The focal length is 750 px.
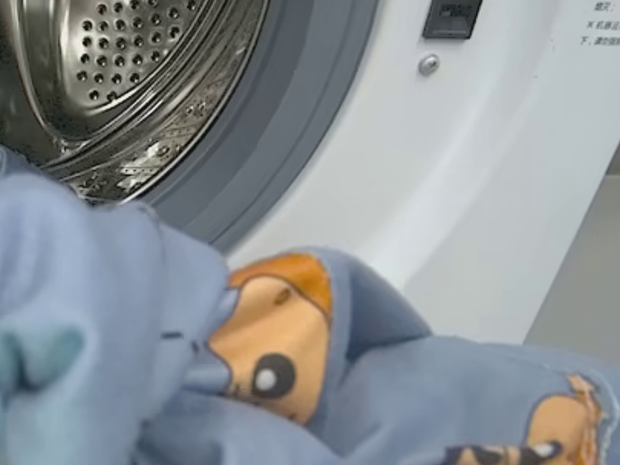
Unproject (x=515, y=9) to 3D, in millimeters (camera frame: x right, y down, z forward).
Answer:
(79, -90, 348)

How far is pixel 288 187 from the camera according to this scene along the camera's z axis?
14.17 inches

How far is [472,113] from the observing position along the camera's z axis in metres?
0.370

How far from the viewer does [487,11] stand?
34.6cm

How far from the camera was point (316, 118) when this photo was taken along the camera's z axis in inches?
13.46

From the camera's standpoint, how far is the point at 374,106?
35.2cm

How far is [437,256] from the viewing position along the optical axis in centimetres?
38.6

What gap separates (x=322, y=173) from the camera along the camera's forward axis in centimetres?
36.1

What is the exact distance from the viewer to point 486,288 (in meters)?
0.412

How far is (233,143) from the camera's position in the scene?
35.6 cm
